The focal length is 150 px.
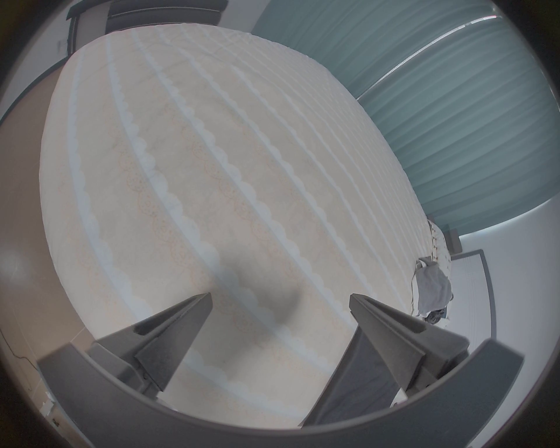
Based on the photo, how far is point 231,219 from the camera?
0.501 feet

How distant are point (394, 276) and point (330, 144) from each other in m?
0.360

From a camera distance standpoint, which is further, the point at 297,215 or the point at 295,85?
the point at 295,85

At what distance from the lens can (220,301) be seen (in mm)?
123

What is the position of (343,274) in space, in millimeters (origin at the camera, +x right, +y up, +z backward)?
(99, -77, -217)

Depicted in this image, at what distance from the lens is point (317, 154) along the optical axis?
270 millimetres

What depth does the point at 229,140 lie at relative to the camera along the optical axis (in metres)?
0.178

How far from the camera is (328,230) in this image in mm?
224

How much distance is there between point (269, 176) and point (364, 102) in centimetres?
155.6

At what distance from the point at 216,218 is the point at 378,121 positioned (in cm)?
162.0

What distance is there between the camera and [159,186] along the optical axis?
121 millimetres

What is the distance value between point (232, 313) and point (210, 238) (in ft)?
0.241

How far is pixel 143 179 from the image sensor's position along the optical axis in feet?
0.370

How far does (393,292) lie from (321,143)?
386 mm

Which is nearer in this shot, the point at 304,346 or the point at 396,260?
the point at 304,346

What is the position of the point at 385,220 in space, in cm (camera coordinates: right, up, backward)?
(28.8, 0.9, -36.1)

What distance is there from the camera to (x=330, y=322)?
0.180 meters

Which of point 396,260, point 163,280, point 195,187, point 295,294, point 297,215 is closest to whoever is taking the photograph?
point 163,280

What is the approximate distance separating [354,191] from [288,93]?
0.288m

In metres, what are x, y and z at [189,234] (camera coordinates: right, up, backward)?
(-0.083, -0.010, -0.126)

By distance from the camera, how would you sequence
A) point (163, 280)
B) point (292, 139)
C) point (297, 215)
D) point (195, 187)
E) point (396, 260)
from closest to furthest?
point (163, 280)
point (195, 187)
point (297, 215)
point (292, 139)
point (396, 260)

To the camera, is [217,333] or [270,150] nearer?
[217,333]

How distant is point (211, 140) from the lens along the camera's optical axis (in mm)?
165
